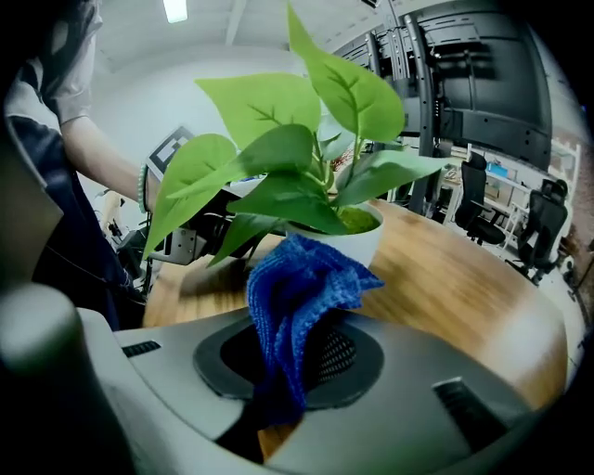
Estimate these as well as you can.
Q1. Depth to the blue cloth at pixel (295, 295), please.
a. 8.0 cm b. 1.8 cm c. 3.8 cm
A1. a

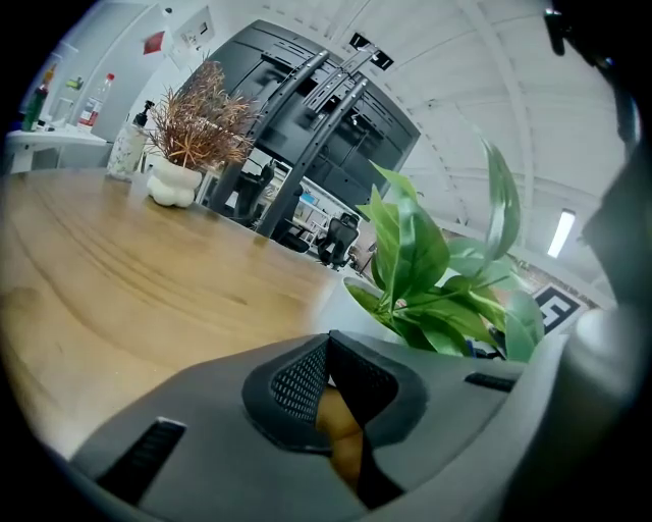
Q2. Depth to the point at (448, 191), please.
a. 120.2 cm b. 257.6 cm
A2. b

